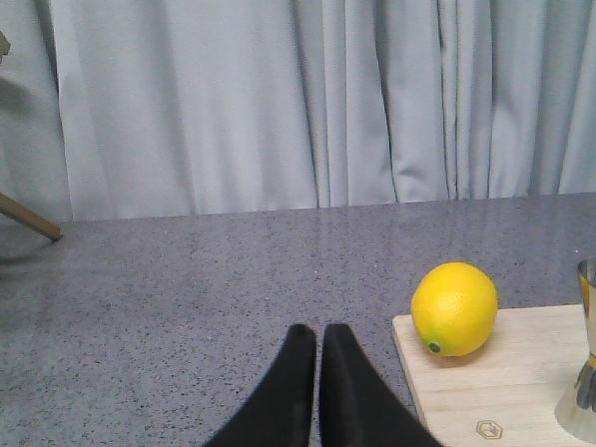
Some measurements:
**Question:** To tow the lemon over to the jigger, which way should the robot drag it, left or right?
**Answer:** right

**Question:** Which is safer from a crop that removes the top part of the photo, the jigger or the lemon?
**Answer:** the jigger

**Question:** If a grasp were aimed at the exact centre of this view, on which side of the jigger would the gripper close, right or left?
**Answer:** left

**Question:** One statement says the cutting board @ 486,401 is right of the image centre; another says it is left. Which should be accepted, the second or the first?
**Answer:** the first

